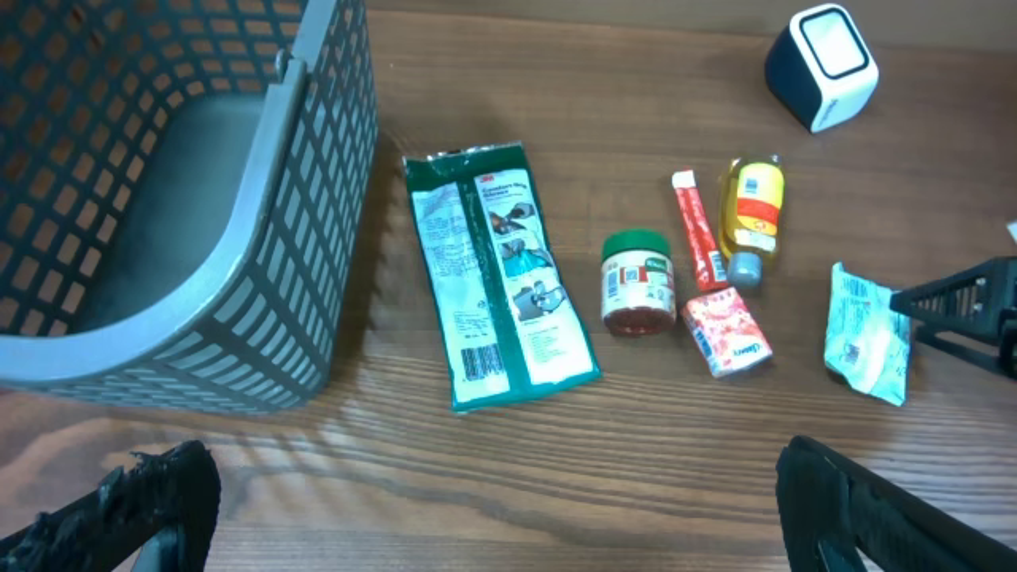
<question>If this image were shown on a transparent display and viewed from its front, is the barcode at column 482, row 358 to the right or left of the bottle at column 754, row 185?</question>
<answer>Left</answer>
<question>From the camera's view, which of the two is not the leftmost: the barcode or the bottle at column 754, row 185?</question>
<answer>The bottle</answer>
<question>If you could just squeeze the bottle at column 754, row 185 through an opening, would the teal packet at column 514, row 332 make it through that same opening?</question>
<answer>No</answer>
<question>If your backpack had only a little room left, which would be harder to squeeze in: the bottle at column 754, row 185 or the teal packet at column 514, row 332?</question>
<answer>The teal packet</answer>
